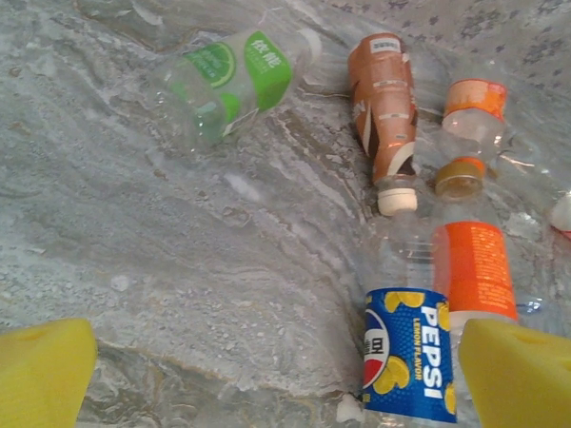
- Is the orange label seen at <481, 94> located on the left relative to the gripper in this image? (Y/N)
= N
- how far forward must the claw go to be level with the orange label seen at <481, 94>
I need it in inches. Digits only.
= 12.9
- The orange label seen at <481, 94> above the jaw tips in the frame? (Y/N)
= Y
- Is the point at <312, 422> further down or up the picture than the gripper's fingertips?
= down
